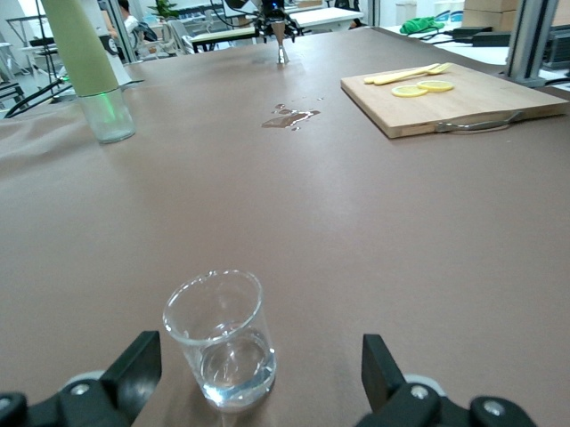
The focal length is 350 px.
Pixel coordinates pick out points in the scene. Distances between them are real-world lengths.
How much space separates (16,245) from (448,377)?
401 mm

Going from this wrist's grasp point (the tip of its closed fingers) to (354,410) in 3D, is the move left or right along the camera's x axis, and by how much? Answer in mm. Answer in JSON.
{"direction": "right", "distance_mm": 44}

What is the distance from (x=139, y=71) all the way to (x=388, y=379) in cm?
151.6

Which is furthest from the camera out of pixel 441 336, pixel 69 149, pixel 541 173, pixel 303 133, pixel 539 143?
pixel 69 149

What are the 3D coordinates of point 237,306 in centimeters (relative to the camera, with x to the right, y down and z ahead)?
(-3.1, 5.7, 21.4)

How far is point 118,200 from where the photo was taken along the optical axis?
406mm

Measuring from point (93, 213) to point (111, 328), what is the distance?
19.6cm

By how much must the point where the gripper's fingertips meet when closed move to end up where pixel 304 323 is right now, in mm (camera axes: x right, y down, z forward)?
(22, 9, 55)

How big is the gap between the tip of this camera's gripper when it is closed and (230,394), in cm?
3.6

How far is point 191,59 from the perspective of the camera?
4.830 ft

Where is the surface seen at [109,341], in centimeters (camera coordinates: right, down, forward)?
(-11.8, 8.3, 22.6)

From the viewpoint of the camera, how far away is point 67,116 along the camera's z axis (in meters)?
0.821

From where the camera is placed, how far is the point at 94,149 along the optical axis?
1.915 ft

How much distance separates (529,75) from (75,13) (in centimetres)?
73.6

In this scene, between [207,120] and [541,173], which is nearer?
[541,173]

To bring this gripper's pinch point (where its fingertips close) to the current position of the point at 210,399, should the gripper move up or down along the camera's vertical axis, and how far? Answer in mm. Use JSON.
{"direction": "down", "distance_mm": 36}

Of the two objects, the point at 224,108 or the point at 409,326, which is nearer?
the point at 409,326

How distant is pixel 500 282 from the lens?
8.87 inches

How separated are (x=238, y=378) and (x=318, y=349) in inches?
2.00

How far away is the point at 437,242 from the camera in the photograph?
26.7 cm

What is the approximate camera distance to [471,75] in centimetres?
61.0

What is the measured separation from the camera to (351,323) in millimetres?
213

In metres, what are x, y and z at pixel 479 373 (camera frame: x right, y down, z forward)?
(0.100, 0.082, 0.177)

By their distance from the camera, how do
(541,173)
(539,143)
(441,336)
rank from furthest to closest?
(539,143) → (541,173) → (441,336)

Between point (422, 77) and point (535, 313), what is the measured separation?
0.543 metres

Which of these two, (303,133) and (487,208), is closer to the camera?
(487,208)

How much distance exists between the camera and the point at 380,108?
0.517 meters
